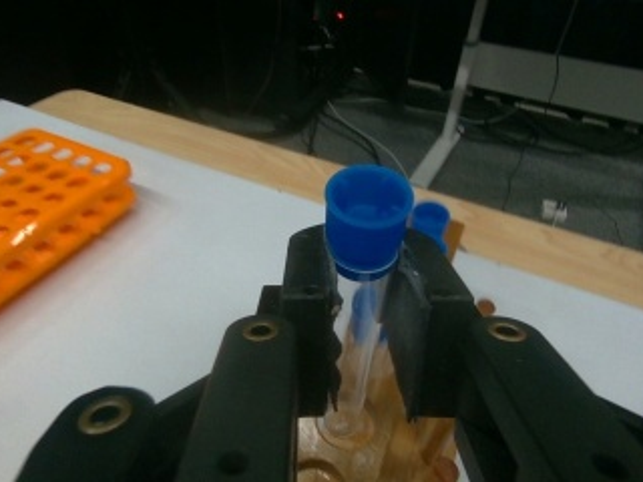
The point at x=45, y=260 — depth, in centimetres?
Looks like 30.7 centimetres.
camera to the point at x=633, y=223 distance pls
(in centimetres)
About 141.1 centimetres from the camera.
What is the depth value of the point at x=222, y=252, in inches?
The depth is 13.7 inches.
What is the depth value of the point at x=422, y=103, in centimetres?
The depth is 200.1 centimetres.
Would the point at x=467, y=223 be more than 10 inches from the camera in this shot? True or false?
True
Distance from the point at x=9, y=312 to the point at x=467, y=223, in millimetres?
Best guess: 379 millimetres.
